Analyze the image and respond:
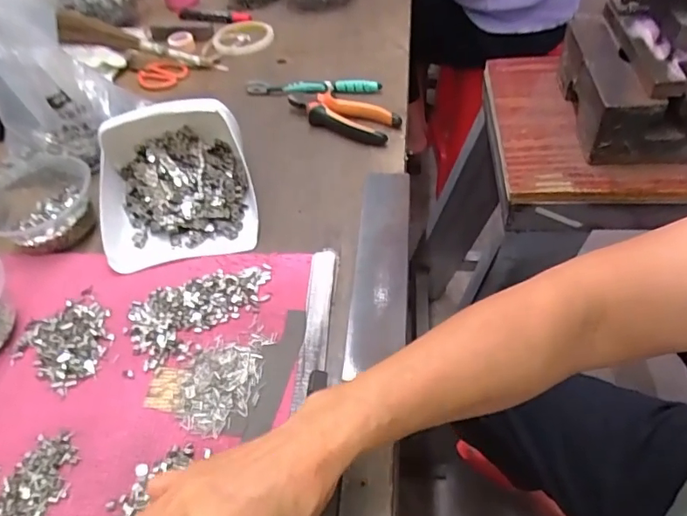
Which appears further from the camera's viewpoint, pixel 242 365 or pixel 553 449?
pixel 553 449

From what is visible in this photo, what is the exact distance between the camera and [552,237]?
0.632 meters

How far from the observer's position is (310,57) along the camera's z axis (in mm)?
777

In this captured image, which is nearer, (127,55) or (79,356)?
(79,356)

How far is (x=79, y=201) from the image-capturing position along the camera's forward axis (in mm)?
547

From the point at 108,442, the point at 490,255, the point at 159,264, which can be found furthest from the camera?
the point at 490,255

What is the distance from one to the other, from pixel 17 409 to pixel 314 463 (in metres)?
0.270

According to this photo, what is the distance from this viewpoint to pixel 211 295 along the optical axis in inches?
18.08

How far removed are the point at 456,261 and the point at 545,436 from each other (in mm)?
614

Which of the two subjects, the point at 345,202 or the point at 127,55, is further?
the point at 127,55

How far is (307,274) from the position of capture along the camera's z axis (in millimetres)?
475

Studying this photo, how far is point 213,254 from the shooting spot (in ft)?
1.664

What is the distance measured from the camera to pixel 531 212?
0.602 m

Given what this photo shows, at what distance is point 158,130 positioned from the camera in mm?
569

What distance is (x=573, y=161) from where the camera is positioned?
603mm

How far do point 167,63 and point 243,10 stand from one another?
198 mm

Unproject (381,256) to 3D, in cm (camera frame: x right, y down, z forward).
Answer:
(3.6, -0.2, 48.4)

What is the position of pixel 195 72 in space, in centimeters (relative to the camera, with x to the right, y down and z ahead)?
(-22.2, -27.9, 76.3)

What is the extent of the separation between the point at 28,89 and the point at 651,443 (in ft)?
2.377

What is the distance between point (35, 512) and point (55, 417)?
0.070 m

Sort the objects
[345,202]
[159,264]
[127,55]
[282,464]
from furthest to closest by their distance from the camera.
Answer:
[127,55] → [345,202] → [159,264] → [282,464]

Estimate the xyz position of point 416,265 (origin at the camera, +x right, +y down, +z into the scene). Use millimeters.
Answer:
(165, 17, 1152)
